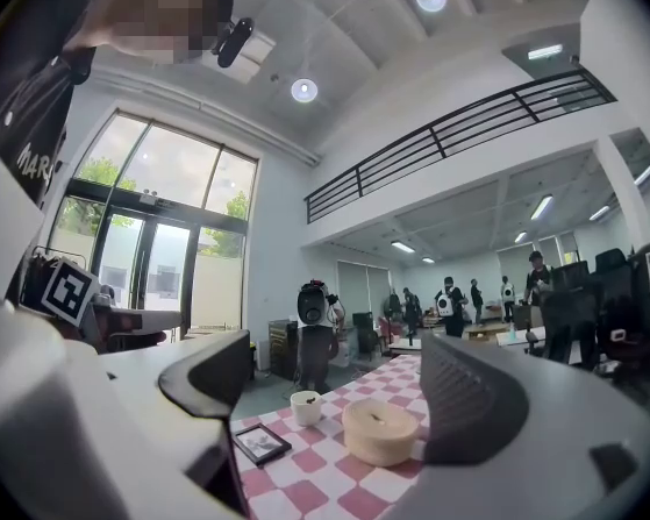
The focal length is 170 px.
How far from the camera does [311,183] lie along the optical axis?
14.547 feet

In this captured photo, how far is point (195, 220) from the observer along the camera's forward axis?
2.717 m

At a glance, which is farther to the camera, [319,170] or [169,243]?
[319,170]

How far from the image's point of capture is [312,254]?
415.1cm

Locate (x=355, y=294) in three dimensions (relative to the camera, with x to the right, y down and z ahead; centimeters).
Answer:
(90.3, 105.3, 514.0)

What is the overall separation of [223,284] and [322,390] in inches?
93.63

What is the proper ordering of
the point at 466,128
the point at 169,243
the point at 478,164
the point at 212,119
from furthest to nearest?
1. the point at 212,119
2. the point at 169,243
3. the point at 466,128
4. the point at 478,164

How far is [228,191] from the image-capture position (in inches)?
128.84

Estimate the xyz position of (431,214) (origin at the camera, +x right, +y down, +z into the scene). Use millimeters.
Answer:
(2063, -859, 2962)

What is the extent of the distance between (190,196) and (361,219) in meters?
3.196

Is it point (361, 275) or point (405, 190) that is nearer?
point (405, 190)

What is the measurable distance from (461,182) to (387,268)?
17.287 ft

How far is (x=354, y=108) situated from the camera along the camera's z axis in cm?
331.8

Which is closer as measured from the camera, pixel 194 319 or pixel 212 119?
pixel 194 319

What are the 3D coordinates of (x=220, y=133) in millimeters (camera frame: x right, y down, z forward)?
(-2306, -2708, 2923)

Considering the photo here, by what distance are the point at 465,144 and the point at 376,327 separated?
5356mm

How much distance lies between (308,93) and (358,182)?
211.9 centimetres

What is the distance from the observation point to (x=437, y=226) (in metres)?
3.372

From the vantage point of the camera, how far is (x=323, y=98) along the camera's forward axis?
345.7 cm

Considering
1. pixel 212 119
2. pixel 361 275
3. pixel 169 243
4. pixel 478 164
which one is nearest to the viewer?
pixel 478 164

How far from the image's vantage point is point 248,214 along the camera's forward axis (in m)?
3.449

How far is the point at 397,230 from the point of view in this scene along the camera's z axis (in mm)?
3634

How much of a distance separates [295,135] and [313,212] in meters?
2.475
